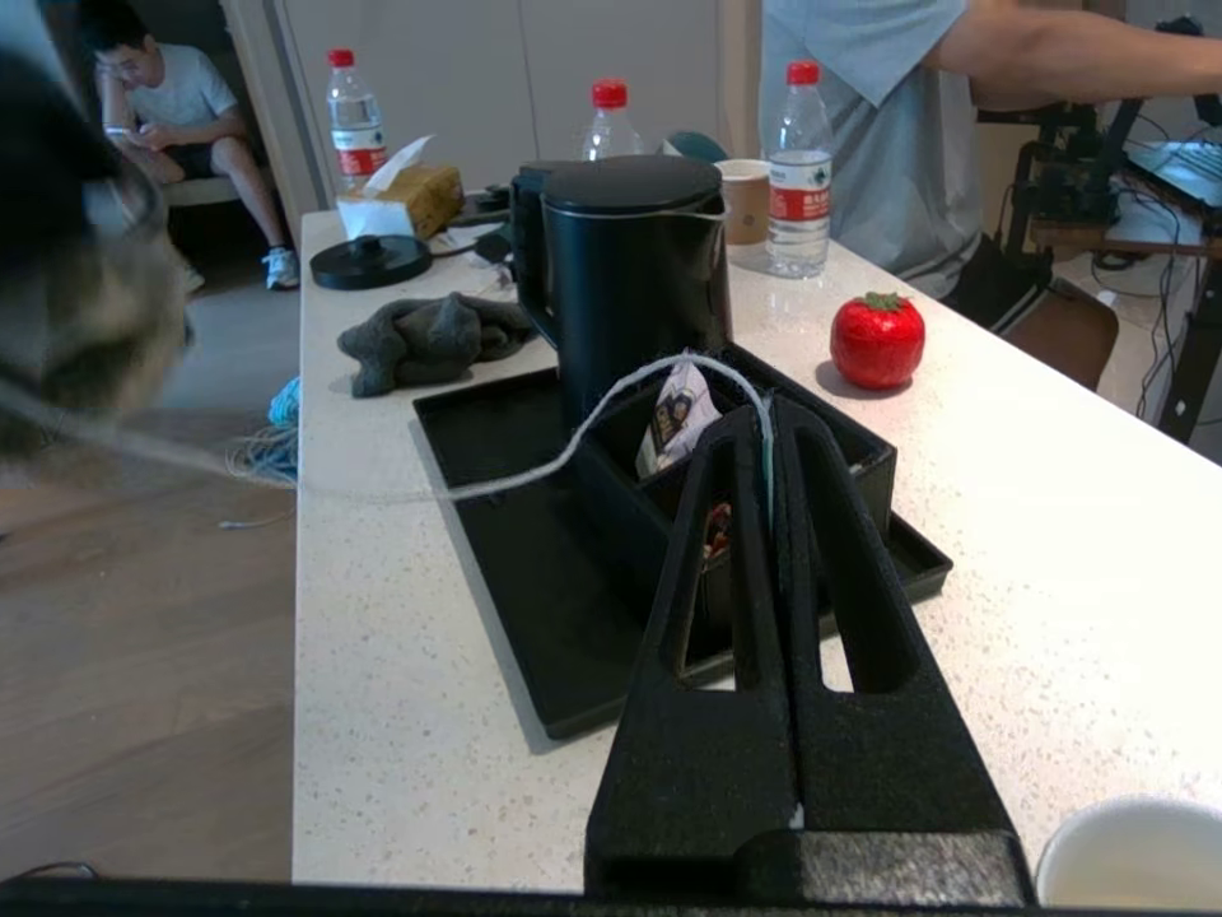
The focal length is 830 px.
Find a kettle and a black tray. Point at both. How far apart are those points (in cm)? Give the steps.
Kettle: at (616, 218), depth ~ 50.6 cm
Black tray: at (565, 594), depth ~ 48.7 cm
Offset across the image ~ 22.9 cm
Depth offset = 50.6 - 48.7 = 1.9 cm
Straight-line distance = sqrt(offset across the image**2 + depth offset**2) = sqrt(22.9**2 + 1.9**2) = 23.0 cm
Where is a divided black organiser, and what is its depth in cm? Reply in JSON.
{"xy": [570, 533], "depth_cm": 53.9}
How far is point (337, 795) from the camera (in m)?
0.381
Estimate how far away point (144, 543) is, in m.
1.955
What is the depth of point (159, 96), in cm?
308.1
